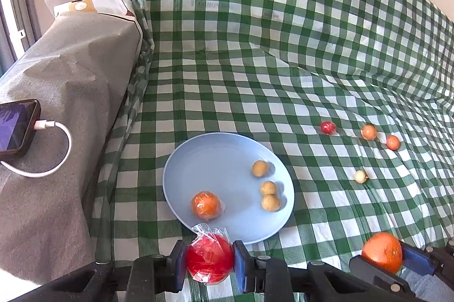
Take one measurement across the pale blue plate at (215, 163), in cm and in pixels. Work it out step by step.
Actual span ≈ 19.5 cm
Edges: (165, 166), (293, 205)
Span in the image = √((293 - 165)² + (205 - 166)²) = 134 px
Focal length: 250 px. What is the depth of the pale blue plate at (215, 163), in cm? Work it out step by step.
Distance = focal length · actual span / span in the image = 250 · 19.5 / 134 = 36.4 cm
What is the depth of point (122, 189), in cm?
34.6
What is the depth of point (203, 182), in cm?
36.9
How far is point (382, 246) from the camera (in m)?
0.145
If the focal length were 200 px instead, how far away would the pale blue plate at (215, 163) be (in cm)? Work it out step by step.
Distance = focal length · actual span / span in the image = 200 · 19.5 / 134 = 29.1 cm
